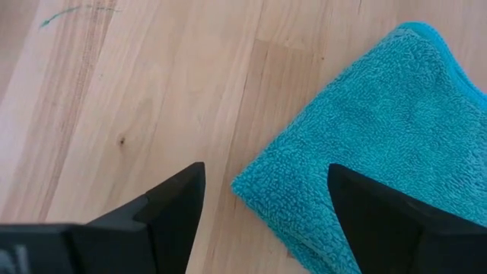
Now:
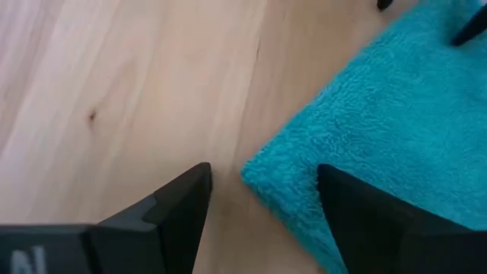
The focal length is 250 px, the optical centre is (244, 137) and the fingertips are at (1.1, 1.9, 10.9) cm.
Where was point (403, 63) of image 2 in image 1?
[357, 95]
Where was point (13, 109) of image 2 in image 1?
[67, 137]
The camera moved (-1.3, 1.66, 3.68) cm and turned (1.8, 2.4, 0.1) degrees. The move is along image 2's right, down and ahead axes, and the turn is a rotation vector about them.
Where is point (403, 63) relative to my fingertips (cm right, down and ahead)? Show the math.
In image 1: (357, 95)
Lens distortion: small
Corrected for the turn = (357, 95) rotated by (-1.8, -2.4, -0.1) degrees = (344, 104)
Parallax in x = 344 − 403 = -59 px
Pixels from centre = 344 − 244 = 100 px
Depth = (focal length × move right − pixels from centre × move ahead) ÷ parallax = (250 × (-1.3) − 100 × 3.68) ÷ (-59) = (-325 − 368) ÷ (-59) = -693 ÷ (-59) = 11.7 cm
Right of the camera ≈ 7.6 cm
Down from the camera ≈ -3.5 cm
Offset = (right, down, depth) − fingertips = (7.6, -3.5, 11.7) − (1.1, 1.9, 10.9) = (6.5, -5.4, 0.8) cm
If I closed now, would that point be between the fingertips? no
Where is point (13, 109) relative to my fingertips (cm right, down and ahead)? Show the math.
In image 1: (67, 137)
Lens distortion: small
Corrected for the turn = (67, 137) rotated by (-1.8, -2.4, -0.1) degrees = (51, 145)
Parallax in x = 51 − 13 = 38 px
Pixels from centre = 51 − 244 = -193 px
Depth = (focal length × move right − pixels from centre × move ahead) ÷ parallax = (250 × (-1.3) − (-193) × 3.68) ÷ 38 = (-325 − (-710.24)) ÷ 38 = 385.24 ÷ 38 = 10.1 cm
Right of the camera ≈ -9.5 cm
Down from the camera ≈ -1.2 cm
Offset = (right, down, depth) − fingertips = (-9.5, -1.2, 10.1) − (1.1, 1.9, 10.9) = (-10.6, -3.1, -0.8) cm
If I closed now, would that point be between the fingertips? no
